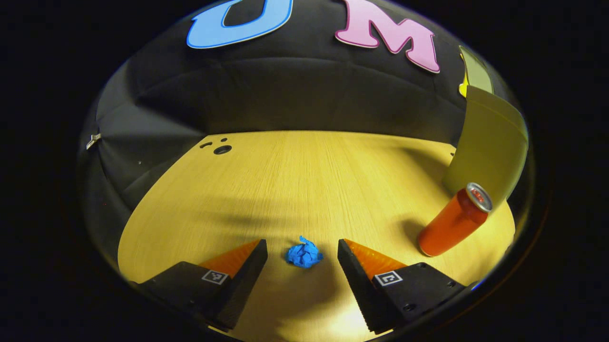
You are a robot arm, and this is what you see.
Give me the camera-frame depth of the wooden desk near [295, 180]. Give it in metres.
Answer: 0.276 metres
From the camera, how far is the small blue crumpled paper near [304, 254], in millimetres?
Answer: 145 millimetres
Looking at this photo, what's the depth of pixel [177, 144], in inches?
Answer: 15.1 inches
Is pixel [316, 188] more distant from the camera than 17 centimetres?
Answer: Yes
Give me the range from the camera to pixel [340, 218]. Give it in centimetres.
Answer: 20.9 centimetres
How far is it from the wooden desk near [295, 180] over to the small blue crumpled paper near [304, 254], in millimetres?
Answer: 158 millimetres
